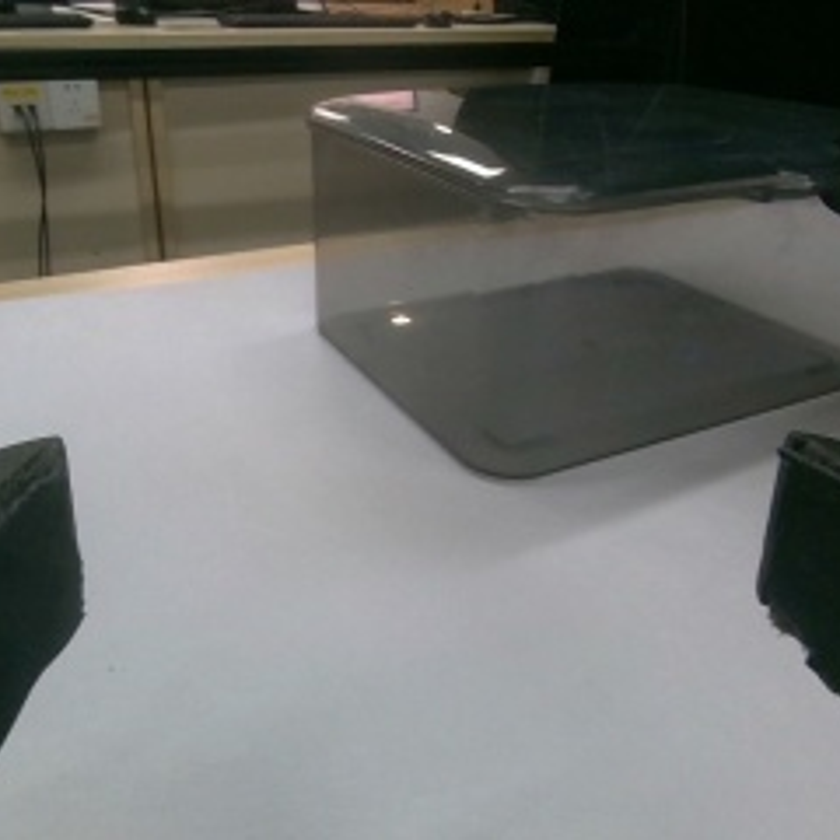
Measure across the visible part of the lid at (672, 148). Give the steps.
True size ≈ 15.8 cm
Edges: (379, 148), (834, 148)
Size in pixels = 834 − 379 = 455 px
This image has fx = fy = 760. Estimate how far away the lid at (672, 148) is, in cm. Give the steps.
Distance = focal length × true size / size in pixels = 760 × 15.8 / 455 = 26.4 cm
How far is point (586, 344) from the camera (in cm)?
24.1
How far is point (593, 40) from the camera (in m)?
1.346
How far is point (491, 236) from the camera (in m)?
0.226
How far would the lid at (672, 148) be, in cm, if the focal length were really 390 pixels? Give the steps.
Distance = focal length × true size / size in pixels = 390 × 15.8 / 455 = 13.5 cm
